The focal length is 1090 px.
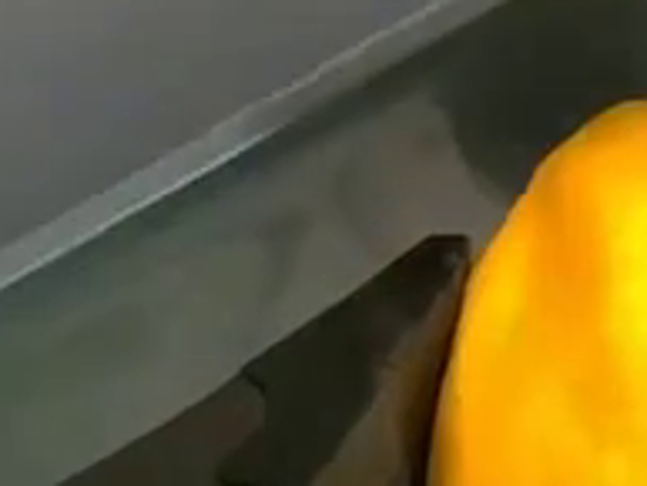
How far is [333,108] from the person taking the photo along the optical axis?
0.491 ft

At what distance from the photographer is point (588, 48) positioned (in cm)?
14.2

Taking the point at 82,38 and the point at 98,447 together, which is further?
the point at 98,447

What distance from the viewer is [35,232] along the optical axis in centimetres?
16.5

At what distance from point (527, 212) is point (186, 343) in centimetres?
8.5

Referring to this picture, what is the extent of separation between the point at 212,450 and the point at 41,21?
0.331 feet

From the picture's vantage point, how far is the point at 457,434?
8.6 cm

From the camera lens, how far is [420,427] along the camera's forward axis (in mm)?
83

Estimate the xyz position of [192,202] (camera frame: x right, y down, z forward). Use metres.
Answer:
(-0.017, -0.006, 0.160)

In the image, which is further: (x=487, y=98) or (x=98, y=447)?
(x=98, y=447)

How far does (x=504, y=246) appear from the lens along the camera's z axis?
0.309 feet

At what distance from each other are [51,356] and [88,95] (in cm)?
4.0

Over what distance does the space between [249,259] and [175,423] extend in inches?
3.53

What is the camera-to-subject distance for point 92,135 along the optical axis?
161 millimetres

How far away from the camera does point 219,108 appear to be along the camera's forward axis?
15.6cm

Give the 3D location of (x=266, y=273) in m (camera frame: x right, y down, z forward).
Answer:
(-0.007, 0.004, 0.163)

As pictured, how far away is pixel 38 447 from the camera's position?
7.14 inches

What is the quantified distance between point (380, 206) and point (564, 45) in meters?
0.034

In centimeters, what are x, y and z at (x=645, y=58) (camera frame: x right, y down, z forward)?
(4.3, -2.4, 14.1)
